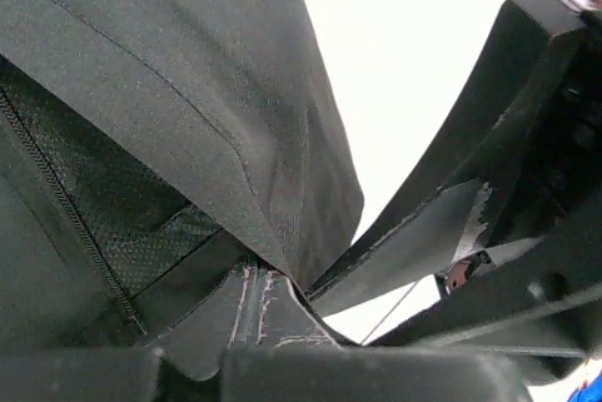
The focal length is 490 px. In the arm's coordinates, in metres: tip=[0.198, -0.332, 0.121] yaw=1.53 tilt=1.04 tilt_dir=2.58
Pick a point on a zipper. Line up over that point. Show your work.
Zipper: pixel (30, 147)
Spot straight below the gripper: (124, 242)
Gap right in the picture ≈ -0.040 m
Gap up in the picture ≈ 0.042 m
Picture right, in the arm's axes = (cos(yaw), sin(yaw)) = (cos(1.53), sin(1.53)) = (0.041, 0.999)
Picture up, in the arm's axes = (-sin(yaw), cos(yaw)) = (-0.999, 0.041)
Move = gap right · picture right + gap up · picture up = -0.040 · (0.041, 0.999) + 0.042 · (-0.999, 0.041) = (-0.044, -0.038) m
Goal = tip + move = (0.198, -0.332) + (-0.044, -0.038) = (0.154, -0.370) m
Length of the move = √((-0.044)² + (-0.038)²) = 0.058 m
Lined up to begin with (within 0.02 m)? 0.058 ≥ 0.02, so no
